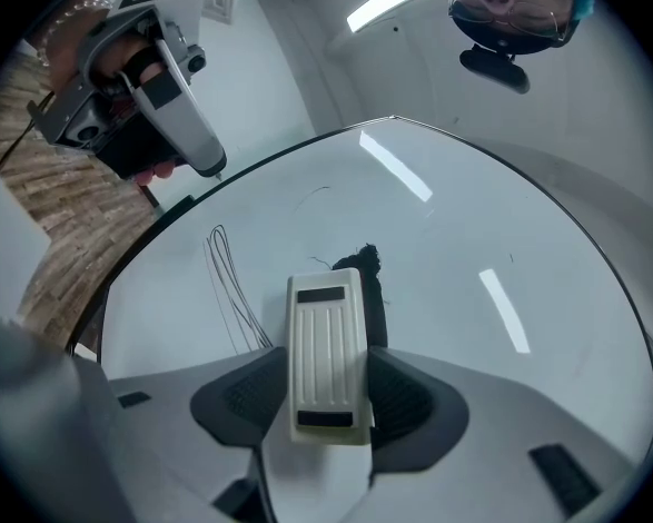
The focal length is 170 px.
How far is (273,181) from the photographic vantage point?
0.864 feet

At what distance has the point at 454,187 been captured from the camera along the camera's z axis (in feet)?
0.630

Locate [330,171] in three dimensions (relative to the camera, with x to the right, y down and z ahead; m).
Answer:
(0.007, -0.141, 0.248)

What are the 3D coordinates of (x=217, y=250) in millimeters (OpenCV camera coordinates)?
(-141, -15, 196)

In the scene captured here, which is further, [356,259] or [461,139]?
[461,139]

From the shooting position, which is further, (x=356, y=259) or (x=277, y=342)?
(x=356, y=259)

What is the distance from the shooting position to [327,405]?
0.074 meters

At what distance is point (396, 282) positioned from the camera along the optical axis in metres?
0.137

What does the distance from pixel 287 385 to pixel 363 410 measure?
0.046 metres

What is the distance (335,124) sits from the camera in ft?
7.046

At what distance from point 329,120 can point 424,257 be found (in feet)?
9.321

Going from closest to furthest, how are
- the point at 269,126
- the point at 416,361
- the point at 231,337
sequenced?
the point at 416,361
the point at 231,337
the point at 269,126

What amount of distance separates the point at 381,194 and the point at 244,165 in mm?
2284

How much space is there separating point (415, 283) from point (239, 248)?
0.632 ft

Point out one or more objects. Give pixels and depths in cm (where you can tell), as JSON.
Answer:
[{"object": "ceiling lamp", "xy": [394, 1]}, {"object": "eraser", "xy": [326, 356], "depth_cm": 8.8}]

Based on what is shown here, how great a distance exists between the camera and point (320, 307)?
0.331 feet

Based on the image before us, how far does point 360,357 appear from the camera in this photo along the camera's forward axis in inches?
3.37

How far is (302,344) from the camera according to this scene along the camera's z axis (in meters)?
0.094
